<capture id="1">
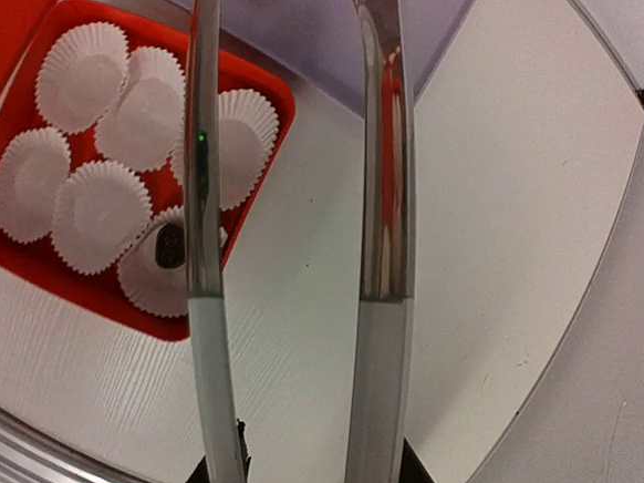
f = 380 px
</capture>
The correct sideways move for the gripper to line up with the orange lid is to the left.
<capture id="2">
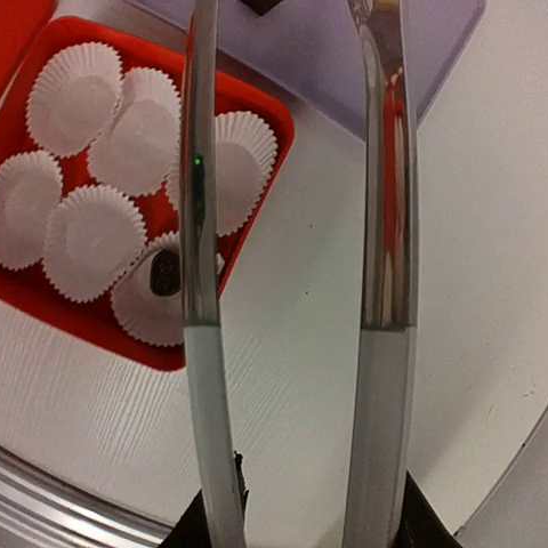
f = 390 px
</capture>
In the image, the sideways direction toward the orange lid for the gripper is left.
